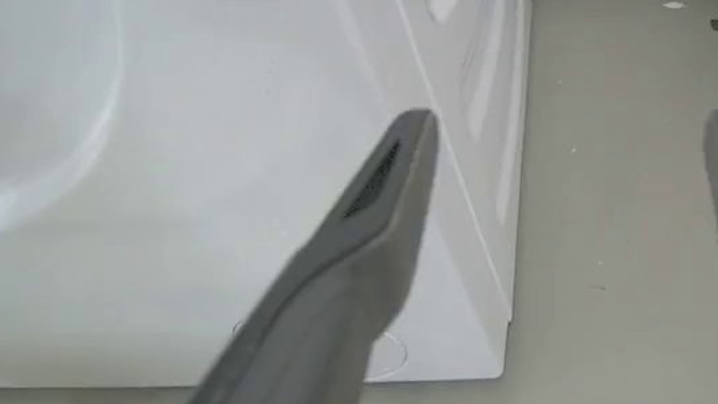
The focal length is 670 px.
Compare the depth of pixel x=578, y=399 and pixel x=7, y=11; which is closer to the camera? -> pixel x=7, y=11
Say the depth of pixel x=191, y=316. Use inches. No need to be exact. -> 19
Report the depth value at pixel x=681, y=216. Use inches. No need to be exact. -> 22
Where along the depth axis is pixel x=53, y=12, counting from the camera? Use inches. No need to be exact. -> 13
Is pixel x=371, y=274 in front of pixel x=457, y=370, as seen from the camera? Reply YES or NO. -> YES
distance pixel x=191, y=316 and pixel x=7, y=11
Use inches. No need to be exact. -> 9
